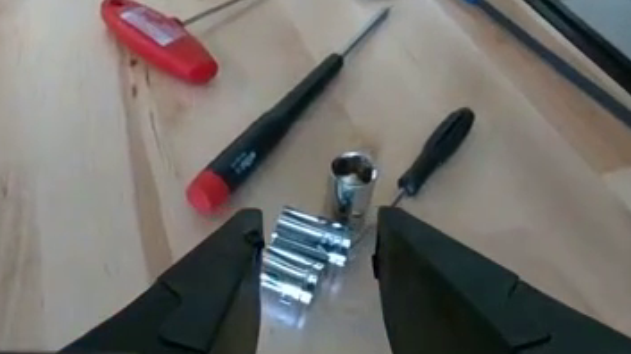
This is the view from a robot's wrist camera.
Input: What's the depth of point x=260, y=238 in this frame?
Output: About 0.093 m.
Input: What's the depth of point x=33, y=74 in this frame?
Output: About 0.259 m.
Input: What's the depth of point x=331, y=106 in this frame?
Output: About 0.264 m.
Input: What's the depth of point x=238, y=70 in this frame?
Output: About 0.275 m.
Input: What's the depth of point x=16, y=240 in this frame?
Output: About 0.201 m.
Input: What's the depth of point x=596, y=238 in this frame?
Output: About 0.228 m.
